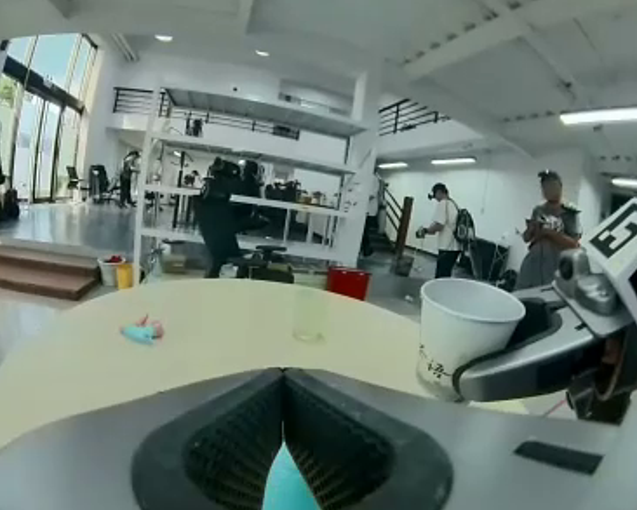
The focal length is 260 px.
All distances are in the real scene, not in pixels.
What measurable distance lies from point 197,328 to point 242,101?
1.98m

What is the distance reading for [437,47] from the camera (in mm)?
2120

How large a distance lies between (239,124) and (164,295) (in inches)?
270.45

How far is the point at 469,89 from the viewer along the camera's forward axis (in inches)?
109.49

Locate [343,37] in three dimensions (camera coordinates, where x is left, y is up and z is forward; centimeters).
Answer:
(-33.0, 220.5, 222.6)

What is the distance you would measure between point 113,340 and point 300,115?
221.1 centimetres

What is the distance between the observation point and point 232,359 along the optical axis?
45.1cm

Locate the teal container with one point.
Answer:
[288, 498]

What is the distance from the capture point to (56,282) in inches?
61.35

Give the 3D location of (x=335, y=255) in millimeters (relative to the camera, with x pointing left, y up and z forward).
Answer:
(-161, 0, 2546)

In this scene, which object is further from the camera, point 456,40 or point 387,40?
point 387,40

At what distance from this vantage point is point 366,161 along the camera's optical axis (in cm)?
241.0

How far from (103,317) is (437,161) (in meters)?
6.02

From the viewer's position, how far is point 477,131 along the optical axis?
11.249ft

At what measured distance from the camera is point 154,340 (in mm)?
432

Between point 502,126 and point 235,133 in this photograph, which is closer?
point 502,126

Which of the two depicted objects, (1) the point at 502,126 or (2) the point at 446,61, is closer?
(2) the point at 446,61

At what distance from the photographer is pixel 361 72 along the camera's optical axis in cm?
253.6
